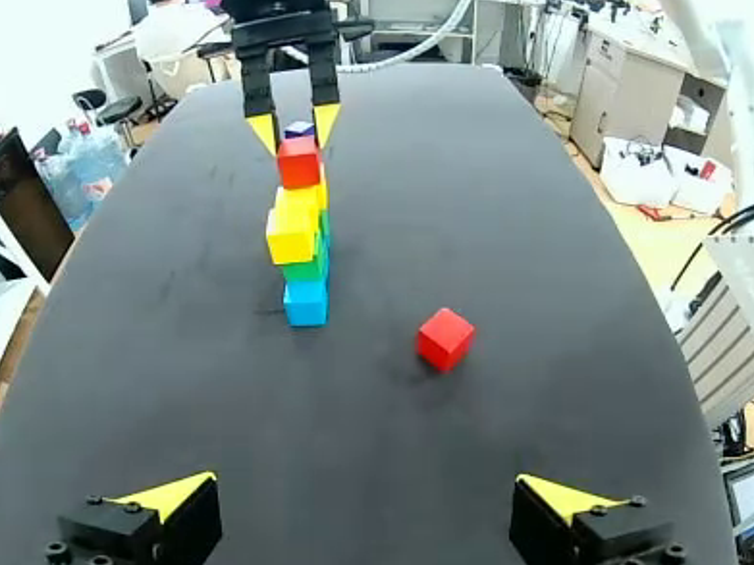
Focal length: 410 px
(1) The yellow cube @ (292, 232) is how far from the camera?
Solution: 27.8 cm
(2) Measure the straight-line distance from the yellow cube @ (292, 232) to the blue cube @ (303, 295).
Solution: 5.8 cm
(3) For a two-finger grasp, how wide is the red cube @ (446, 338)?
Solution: 4.2 cm
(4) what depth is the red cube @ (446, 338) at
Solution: 29.1 cm
